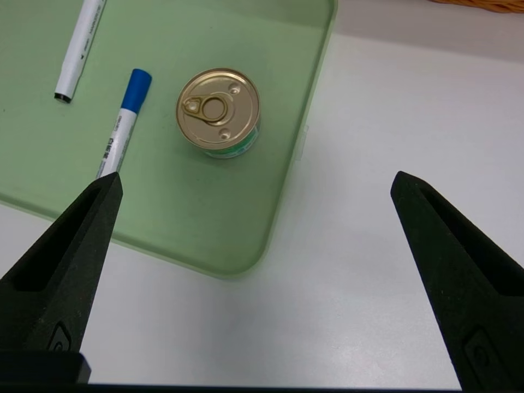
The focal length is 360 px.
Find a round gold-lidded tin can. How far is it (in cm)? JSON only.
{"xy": [218, 112], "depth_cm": 27.3}
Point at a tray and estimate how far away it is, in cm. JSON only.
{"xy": [10, 145], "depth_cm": 34.5}
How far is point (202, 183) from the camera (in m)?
0.304
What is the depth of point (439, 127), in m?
0.276
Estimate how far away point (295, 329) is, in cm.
27.4
